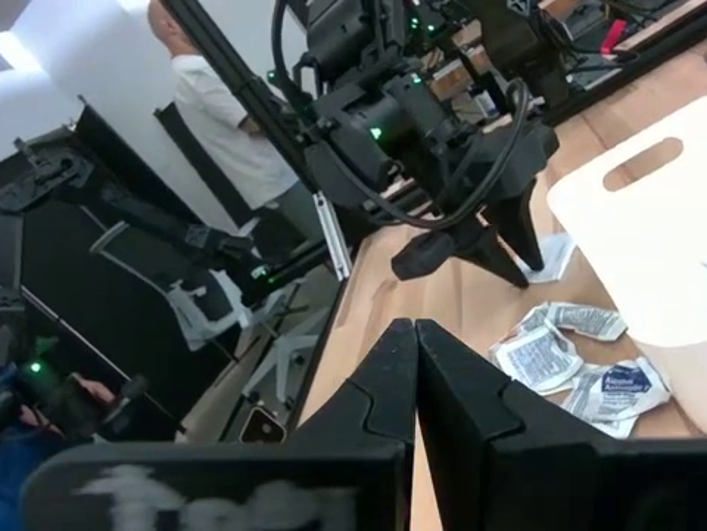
Of the surface at (106,151) and the white dish at pixel (704,177), the camera is farther from the surface at (106,151).
Of the surface at (483,34) and the surface at (620,359), the camera is closer to the surface at (620,359).
Between the surface at (218,300) and the surface at (39,46), the lens is nearest to the surface at (218,300).
Measured from the camera, the surface at (391,137) is 0.3 metres away.
